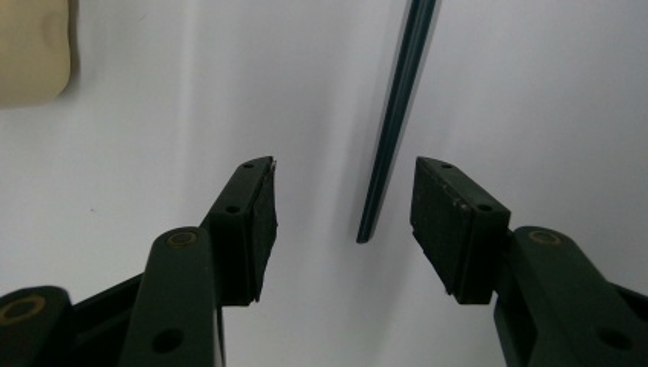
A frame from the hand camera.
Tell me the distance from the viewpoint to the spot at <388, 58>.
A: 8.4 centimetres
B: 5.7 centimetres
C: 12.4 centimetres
C: 12.4 centimetres

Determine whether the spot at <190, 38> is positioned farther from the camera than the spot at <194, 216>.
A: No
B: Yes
A: No

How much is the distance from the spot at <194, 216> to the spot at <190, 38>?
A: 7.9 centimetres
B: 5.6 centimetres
A: 7.9 centimetres

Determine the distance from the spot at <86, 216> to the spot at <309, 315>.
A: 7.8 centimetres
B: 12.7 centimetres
B: 12.7 centimetres

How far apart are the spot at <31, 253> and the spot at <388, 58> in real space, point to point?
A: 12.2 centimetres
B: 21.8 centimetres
B: 21.8 centimetres

